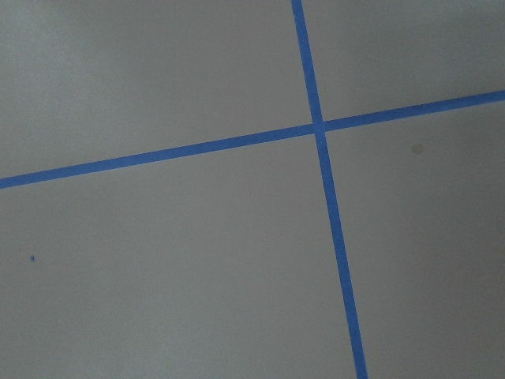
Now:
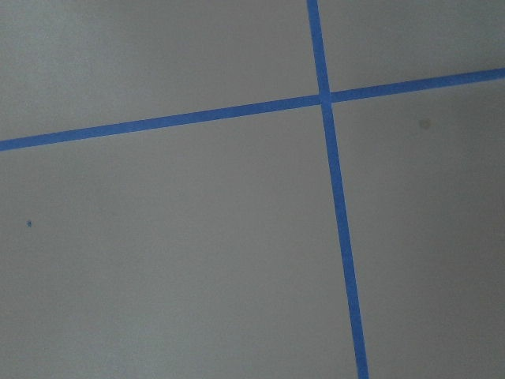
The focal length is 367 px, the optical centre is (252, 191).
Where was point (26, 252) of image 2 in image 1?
[29, 287]
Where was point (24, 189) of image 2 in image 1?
[26, 225]
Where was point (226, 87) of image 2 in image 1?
[222, 119]
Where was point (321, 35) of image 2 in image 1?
[312, 67]
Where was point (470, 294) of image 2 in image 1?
[470, 316]
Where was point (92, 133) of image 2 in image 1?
[92, 168]
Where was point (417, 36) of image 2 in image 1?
[406, 64]
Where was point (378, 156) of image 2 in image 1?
[373, 182]
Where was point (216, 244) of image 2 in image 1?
[216, 274]
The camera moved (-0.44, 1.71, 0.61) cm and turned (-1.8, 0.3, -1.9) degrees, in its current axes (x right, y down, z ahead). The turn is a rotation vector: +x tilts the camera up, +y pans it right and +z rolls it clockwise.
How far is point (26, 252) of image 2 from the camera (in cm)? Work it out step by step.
In image 1: (29, 287)
Lens distortion: small
Without the rotation = (29, 287) rotated by (1.8, -0.3, 1.9) degrees = (25, 268)
Disparity in y = 268 - 252 = 16 px
Pixels from centre = 268 - 191 = 77 px
Depth = (focal length * move down - pixels from centre * move ahead) / disparity = (367 * 1.71 - 77 * 0.61) / 16 = (627.57 - 46.97) / 16 = 580.6 / 16 = 36.3 cm
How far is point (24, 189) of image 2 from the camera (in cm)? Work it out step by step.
In image 1: (26, 225)
Lens distortion: small
Without the rotation = (26, 225) rotated by (1.8, -0.3, 1.9) degrees = (23, 206)
Disparity in y = 206 - 189 = 17 px
Pixels from centre = 206 - 191 = 15 px
Depth = (focal length * move down - pixels from centre * move ahead) / disparity = (367 * 1.71 - 15 * 0.61) / 17 = (627.57 - 9.15) / 17 = 618.42 / 17 = 36.4 cm
